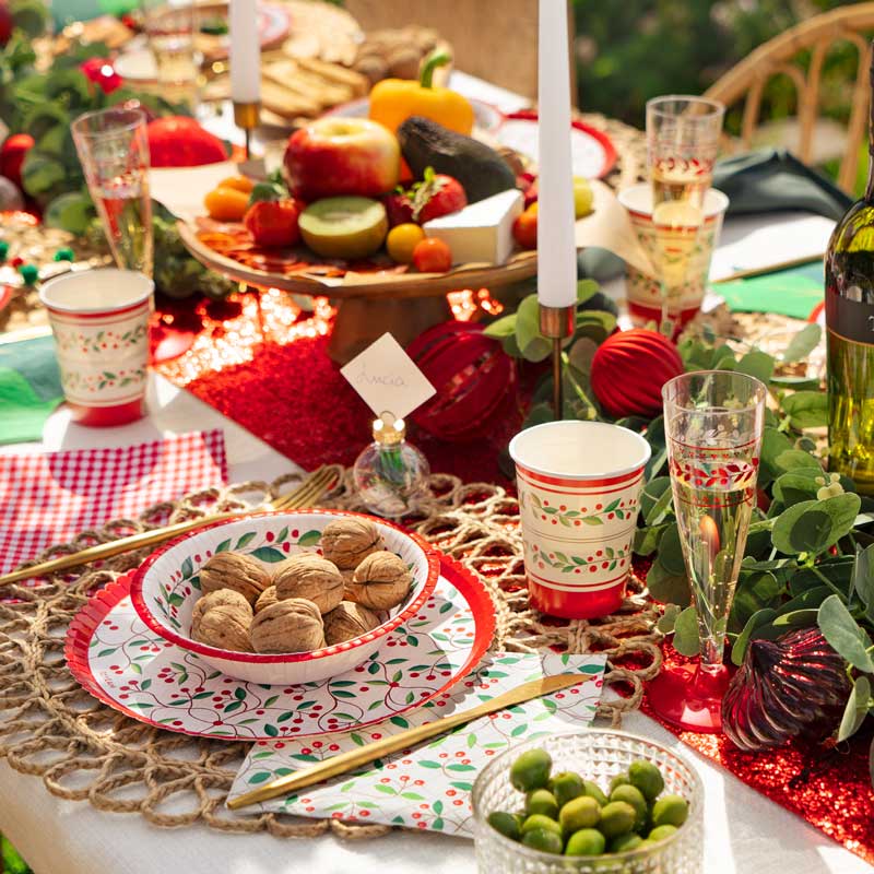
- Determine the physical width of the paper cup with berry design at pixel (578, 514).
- 2.5 in
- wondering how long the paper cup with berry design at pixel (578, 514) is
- 4.2 in
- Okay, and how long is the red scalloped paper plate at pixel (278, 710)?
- 8.1 in
